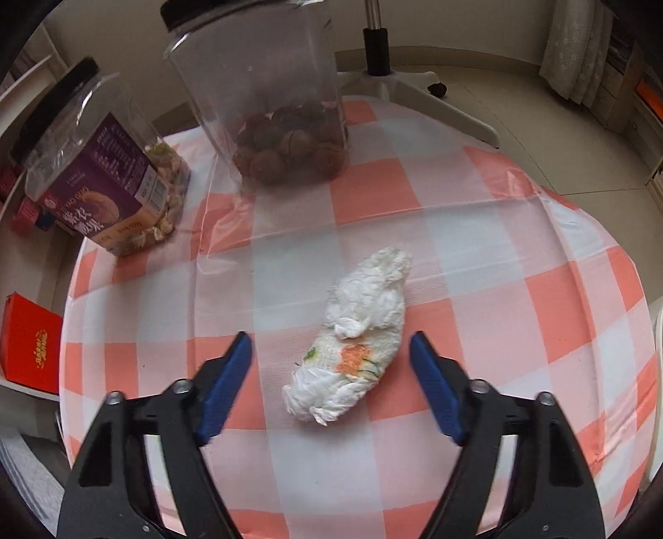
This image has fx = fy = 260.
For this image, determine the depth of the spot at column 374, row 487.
Measured from the camera, the spot at column 374, row 487 is 3.8 inches away.

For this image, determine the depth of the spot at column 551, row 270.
Measured from the camera, the spot at column 551, row 270 is 4.8 inches away.

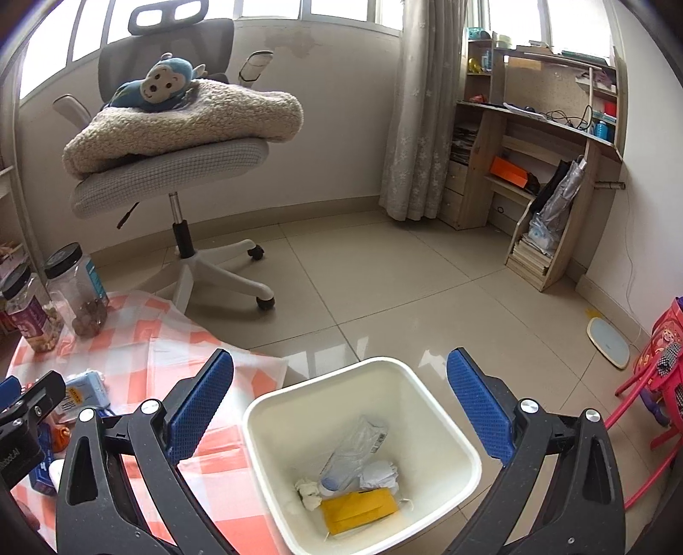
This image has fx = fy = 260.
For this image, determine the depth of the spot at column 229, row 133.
Measured from the camera, the spot at column 229, row 133 is 17.1 inches away.

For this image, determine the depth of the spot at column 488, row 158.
Measured from the camera, the spot at column 488, row 158 is 45.6 inches away.

